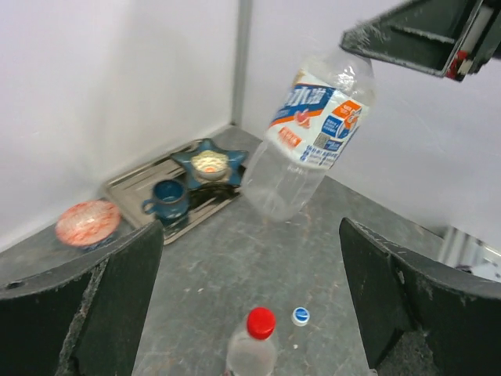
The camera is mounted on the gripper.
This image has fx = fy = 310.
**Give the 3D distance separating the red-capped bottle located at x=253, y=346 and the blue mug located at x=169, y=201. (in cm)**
Looks like 45.3 centimeters.

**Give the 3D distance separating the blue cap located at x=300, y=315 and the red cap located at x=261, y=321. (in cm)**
Looks like 26.6 centimeters.

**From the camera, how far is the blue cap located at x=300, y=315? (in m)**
0.571 meters from the camera.

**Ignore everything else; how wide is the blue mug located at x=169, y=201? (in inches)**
Something like 3.3 inches.

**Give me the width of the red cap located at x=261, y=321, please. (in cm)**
About 3.1 centimeters.

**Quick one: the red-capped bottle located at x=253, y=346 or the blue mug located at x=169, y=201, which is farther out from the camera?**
Looks like the blue mug.

